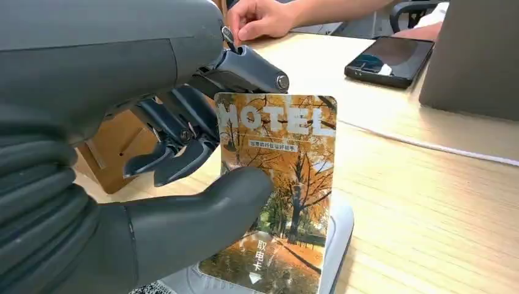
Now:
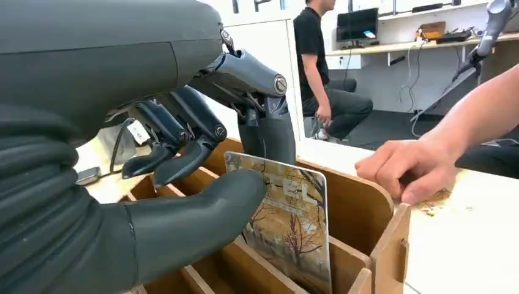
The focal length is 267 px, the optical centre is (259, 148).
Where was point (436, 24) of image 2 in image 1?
out of view
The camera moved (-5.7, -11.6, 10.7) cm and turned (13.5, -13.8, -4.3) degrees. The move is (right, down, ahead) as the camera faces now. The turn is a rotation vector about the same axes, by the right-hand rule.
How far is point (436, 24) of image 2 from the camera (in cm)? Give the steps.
Match in image 1: out of view, so can't triangulate
Depth: about 222.6 cm
